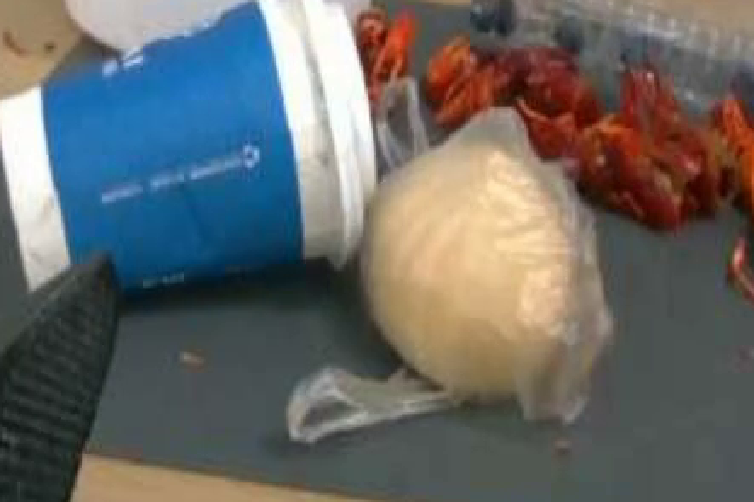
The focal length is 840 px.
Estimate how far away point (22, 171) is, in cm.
28.0
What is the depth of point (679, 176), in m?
0.398
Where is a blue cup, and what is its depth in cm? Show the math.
Pixel: (184, 142)
Endpoints: (4, 189), (369, 107)
Span in the image = sqrt((369 - 4)^2 + (189 - 107)^2) = 374 px
Real span: about 12.6 cm
Depth = focal length * real span / span in the image = 840 * 12.6 / 374 = 28.3 cm
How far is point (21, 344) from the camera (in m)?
0.091
